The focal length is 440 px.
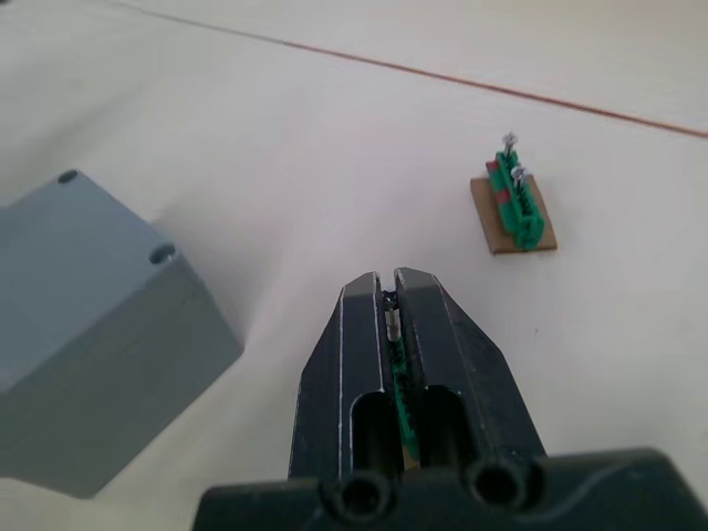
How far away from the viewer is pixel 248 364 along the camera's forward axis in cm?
15.7

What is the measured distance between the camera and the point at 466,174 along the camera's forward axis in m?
0.207

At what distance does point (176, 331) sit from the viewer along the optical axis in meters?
0.128

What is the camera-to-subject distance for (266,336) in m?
0.163

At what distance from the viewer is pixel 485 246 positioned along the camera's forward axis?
0.178 m

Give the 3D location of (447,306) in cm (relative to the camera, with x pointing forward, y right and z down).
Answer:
(7.8, 1.7, 0.8)

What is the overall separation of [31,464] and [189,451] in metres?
0.043

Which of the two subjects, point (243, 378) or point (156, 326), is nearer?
point (156, 326)

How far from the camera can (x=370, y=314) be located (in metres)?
0.079

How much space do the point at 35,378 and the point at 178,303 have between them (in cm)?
3.7

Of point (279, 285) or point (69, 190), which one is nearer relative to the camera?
point (69, 190)

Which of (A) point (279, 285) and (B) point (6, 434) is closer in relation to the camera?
(B) point (6, 434)

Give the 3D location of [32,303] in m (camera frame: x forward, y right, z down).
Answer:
(0.111, -0.084, 0.010)

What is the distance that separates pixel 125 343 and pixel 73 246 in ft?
0.111

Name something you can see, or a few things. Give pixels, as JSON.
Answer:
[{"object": "green terminal block", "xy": [401, 382]}]

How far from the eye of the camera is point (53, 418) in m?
0.108

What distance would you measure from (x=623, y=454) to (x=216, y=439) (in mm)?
124

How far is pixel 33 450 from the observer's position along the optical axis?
10.8 cm
